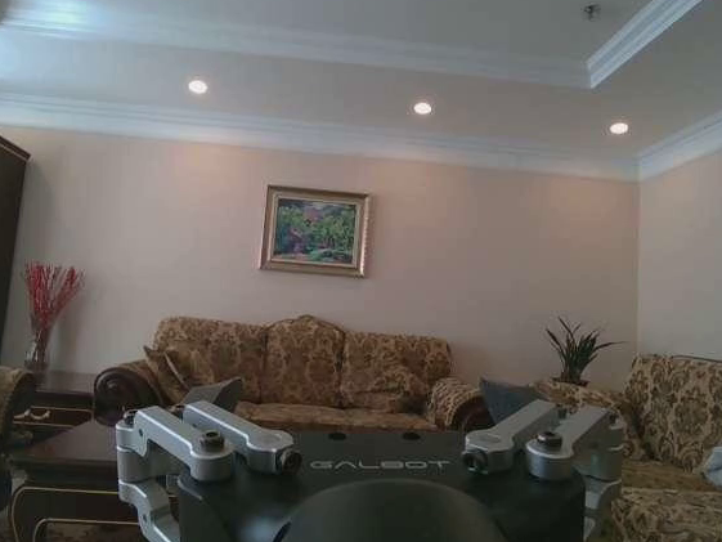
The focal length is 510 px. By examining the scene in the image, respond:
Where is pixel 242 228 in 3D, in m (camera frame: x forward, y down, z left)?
(3.662, -0.312, 0.871)

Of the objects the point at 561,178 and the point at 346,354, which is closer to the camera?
the point at 346,354

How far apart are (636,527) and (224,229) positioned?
2.969 metres

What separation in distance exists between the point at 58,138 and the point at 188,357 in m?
2.060

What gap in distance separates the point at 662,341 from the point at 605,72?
6.428 feet

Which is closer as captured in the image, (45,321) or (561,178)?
(45,321)

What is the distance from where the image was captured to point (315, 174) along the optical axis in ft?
12.376

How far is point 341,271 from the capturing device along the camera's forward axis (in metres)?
3.704

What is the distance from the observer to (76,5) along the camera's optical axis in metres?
2.634

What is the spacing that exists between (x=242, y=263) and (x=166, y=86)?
130.2 cm

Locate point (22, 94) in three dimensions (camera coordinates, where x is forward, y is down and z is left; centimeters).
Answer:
(349.5, -127.7, 244.5)

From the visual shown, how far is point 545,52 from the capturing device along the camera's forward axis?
113.95 inches

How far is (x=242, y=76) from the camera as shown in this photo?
311.0 cm

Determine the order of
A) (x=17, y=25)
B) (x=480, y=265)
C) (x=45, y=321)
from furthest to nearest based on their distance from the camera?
(x=480, y=265) → (x=45, y=321) → (x=17, y=25)

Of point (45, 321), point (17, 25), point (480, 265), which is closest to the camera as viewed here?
point (17, 25)

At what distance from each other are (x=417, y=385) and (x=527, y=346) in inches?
42.11

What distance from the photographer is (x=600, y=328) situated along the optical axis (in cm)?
389.2

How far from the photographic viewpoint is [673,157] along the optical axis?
3.739 m

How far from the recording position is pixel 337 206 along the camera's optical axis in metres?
3.744

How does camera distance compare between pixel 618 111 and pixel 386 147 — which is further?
pixel 386 147

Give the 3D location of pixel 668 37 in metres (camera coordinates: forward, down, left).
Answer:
(2.507, -1.137, -1.497)

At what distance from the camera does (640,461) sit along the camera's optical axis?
7.498 ft

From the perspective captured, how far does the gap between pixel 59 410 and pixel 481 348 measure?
9.101 feet
